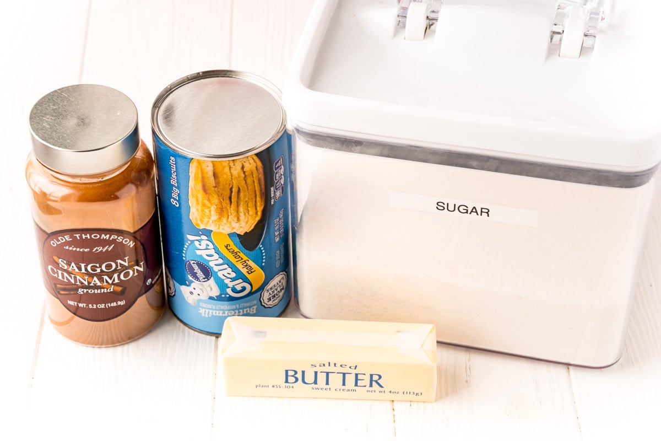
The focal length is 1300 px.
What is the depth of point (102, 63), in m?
0.934
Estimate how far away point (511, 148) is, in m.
0.658
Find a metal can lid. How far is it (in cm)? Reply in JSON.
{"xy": [218, 115], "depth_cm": 70.5}
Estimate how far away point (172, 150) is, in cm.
68.4
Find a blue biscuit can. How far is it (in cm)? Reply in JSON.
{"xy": [222, 197], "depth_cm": 69.4}
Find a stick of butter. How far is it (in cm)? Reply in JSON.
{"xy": [329, 360], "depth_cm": 71.6}
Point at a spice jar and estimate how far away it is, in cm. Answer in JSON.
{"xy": [95, 215], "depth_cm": 69.1}
